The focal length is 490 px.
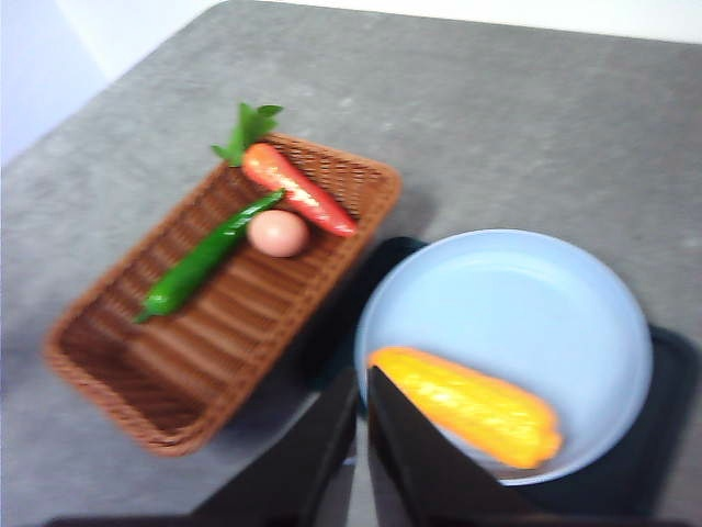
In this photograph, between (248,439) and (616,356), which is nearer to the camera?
(616,356)

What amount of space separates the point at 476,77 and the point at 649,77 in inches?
7.44

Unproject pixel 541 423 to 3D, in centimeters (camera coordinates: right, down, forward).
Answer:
(11.1, 9.9, 30.4)

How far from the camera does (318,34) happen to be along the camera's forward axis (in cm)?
77.7

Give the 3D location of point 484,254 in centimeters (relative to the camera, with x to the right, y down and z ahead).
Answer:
(10.6, -0.7, 42.2)

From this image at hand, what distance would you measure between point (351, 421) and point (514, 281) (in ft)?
1.111

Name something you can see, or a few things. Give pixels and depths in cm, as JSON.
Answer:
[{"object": "flat black tray", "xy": [669, 363], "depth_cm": 35.2}, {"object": "light-blue plate", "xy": [516, 298], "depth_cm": 40.3}, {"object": "green pepper", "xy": [203, 265], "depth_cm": 46.8}, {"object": "brown wicker basket", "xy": [221, 331], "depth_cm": 44.8}, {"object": "orange-yellow corn", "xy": [466, 407], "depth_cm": 31.9}, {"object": "pinkish-tan egg", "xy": [276, 233], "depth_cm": 45.7}]

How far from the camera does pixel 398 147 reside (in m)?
0.567

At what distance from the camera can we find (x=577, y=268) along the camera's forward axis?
1.274 ft

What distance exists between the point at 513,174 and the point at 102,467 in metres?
0.456

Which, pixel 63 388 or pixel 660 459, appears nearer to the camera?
pixel 660 459

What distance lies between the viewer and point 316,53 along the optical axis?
2.430ft

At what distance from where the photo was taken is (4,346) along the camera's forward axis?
51.1cm

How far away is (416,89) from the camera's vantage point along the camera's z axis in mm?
628

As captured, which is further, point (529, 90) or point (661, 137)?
point (529, 90)

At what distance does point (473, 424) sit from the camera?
31.6cm

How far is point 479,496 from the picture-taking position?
6.8cm

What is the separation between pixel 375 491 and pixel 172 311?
15.72 inches
